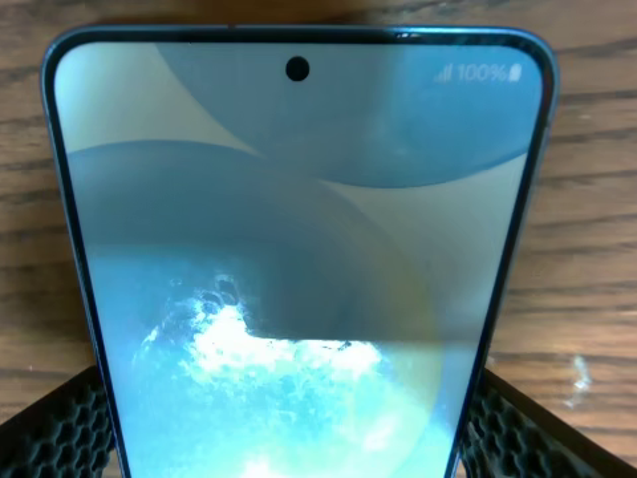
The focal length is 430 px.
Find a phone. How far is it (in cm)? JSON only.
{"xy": [297, 161], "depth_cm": 6.6}
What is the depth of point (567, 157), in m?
0.076
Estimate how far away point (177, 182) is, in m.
0.067
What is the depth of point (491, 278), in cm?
7.4
